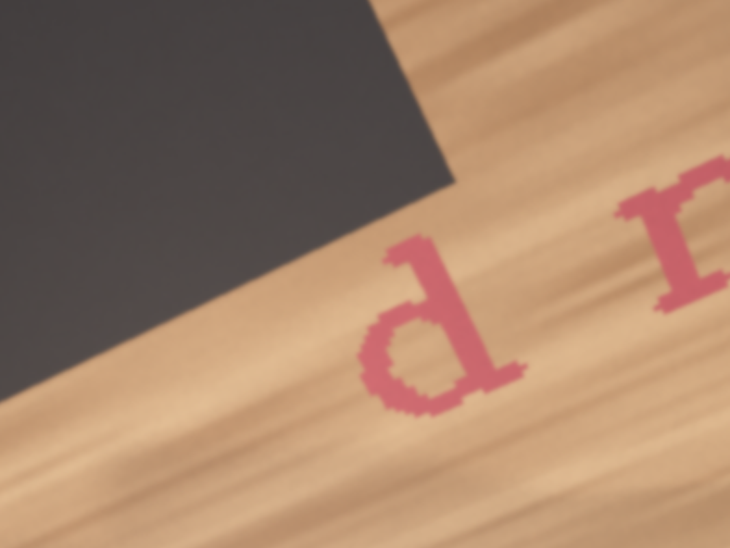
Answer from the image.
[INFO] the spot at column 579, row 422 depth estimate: 9.5 centimeters
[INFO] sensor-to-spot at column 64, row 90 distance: 7.9 centimeters
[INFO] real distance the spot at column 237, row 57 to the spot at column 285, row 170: 1.0 centimeters
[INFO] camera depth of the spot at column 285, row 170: 8.3 centimeters
